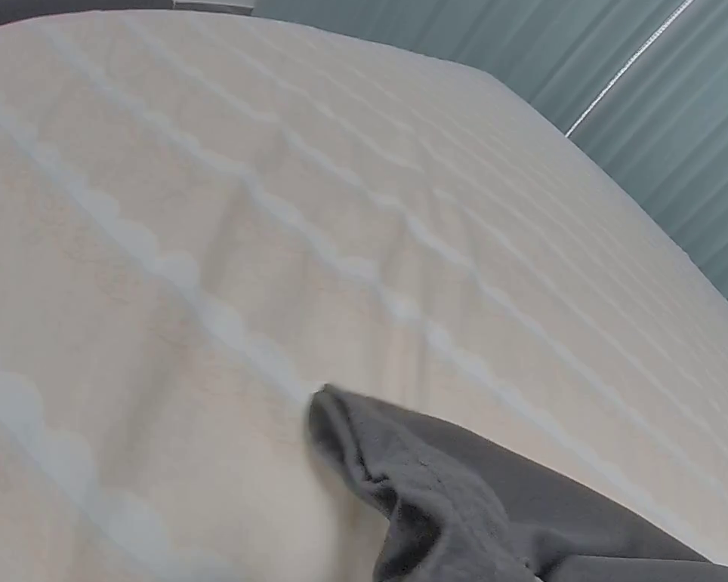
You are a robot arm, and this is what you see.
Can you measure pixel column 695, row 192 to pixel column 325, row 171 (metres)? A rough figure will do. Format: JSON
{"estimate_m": 1.59}
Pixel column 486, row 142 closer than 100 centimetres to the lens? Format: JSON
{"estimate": true}
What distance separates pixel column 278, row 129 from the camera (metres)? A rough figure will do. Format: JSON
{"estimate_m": 0.29}
